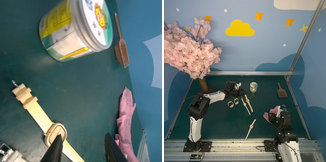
[INFO] the dial at column 53, row 131 along-axis offset from the gripper tips: 4.7cm
[INFO] L/R of the dial at column 53, row 131 w.r.t. gripper: left
